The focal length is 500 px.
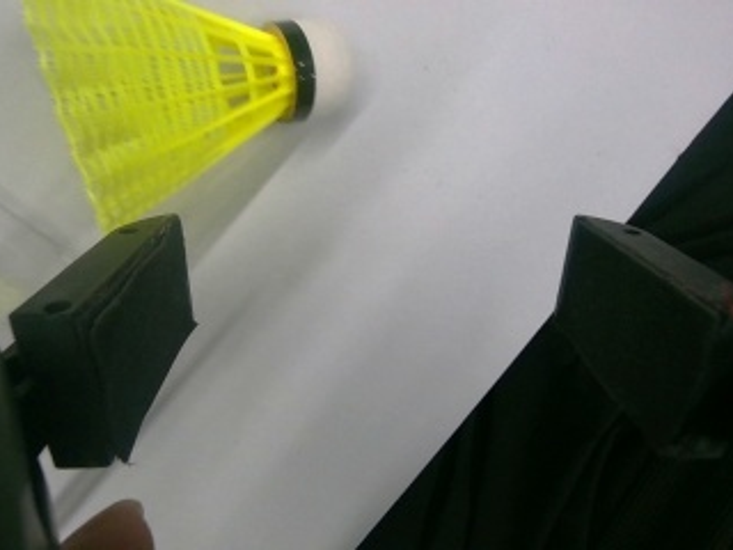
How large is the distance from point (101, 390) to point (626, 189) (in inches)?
7.75

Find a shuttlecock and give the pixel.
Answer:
(166,104)

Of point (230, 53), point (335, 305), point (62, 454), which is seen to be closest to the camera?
point (62, 454)

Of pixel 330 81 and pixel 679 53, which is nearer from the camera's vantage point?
pixel 330 81

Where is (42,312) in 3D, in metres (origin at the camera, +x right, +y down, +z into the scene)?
(-0.043, 0.005, 0.064)

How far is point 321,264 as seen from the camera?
168 mm

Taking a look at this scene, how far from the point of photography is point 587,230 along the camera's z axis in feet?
0.315

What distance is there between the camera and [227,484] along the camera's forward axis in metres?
0.166

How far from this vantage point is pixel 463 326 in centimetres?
18.4

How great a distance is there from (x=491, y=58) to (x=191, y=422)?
0.162m

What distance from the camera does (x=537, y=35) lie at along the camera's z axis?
0.182 m

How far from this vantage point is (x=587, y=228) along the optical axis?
0.315ft

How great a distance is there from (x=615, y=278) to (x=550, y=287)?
107 mm

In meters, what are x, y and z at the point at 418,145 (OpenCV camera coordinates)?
(0.018, -0.045, 0.173)

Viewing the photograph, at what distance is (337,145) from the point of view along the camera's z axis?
0.165 m

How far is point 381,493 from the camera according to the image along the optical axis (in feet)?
0.597

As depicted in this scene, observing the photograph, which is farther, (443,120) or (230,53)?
(443,120)

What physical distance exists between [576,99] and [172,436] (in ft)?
0.614
